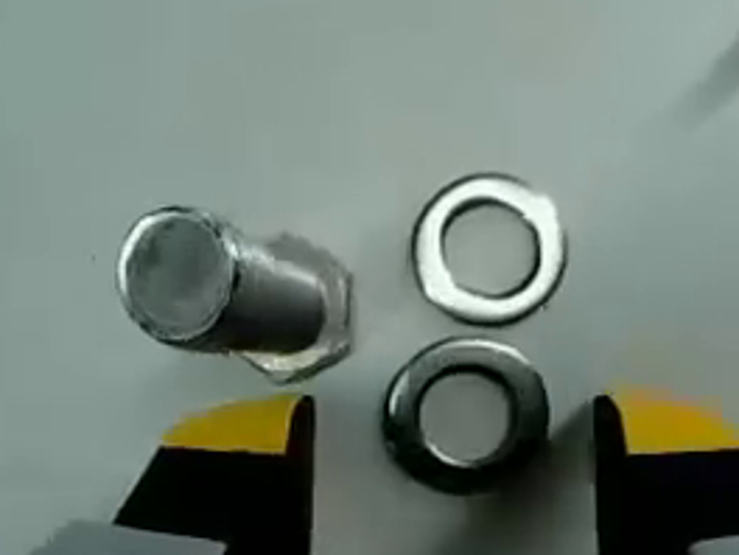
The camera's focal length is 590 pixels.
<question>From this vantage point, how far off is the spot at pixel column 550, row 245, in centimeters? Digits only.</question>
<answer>13.6</answer>
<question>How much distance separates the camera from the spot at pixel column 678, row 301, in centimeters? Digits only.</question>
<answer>13.2</answer>
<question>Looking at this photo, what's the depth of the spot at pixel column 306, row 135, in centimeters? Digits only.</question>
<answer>14.8</answer>
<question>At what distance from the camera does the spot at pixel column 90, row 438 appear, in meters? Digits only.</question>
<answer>0.145</answer>
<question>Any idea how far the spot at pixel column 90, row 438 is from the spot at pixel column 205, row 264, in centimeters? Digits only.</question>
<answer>10.2</answer>
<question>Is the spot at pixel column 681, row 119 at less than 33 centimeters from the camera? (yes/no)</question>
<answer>Yes.</answer>
